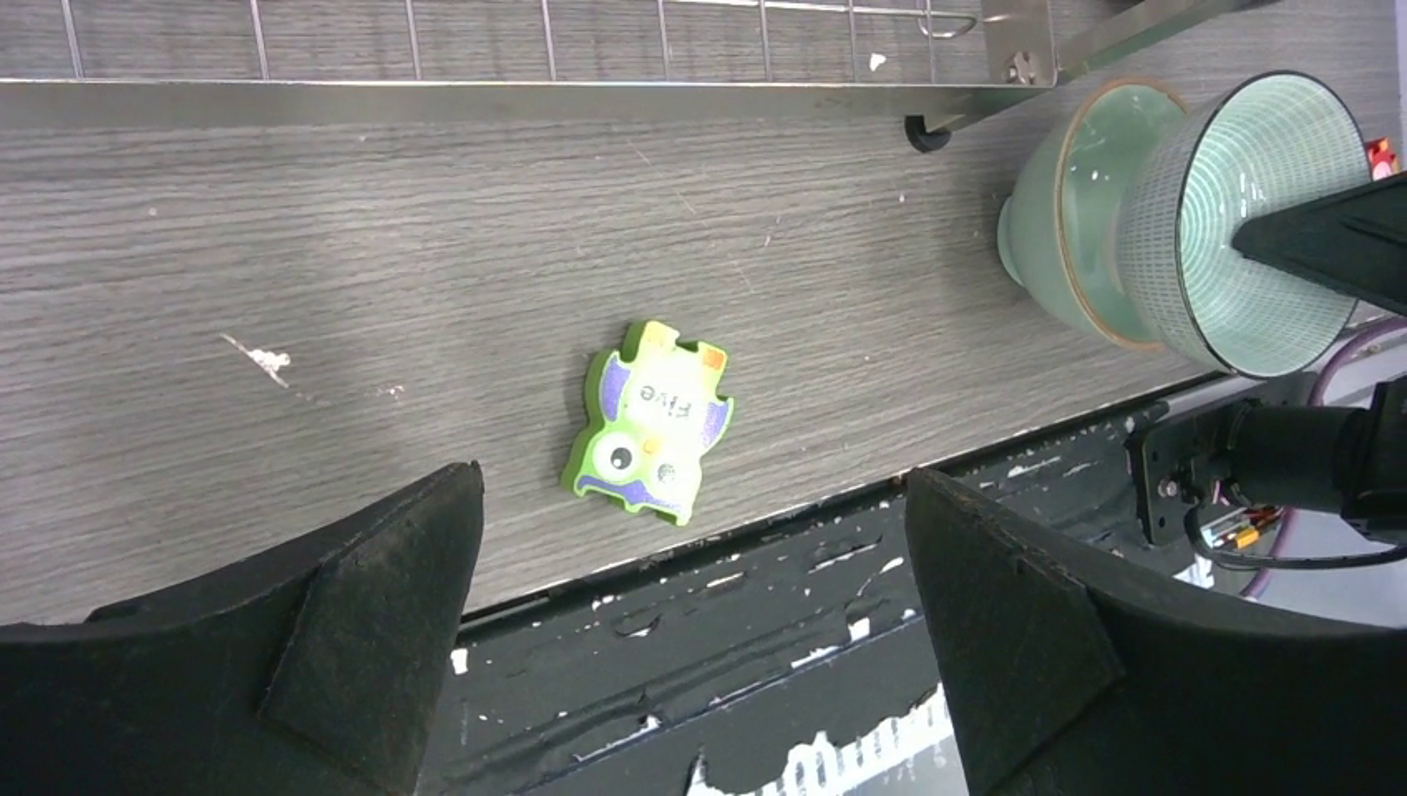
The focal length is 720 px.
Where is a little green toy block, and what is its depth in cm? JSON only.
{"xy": [657, 410], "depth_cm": 26.5}
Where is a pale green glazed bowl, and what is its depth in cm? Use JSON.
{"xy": [1087, 161], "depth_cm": 29.8}
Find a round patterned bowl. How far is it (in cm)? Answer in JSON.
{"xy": [1263, 153], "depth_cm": 28.7}
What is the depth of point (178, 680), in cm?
6.3
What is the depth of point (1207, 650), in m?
0.061
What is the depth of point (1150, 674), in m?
0.068
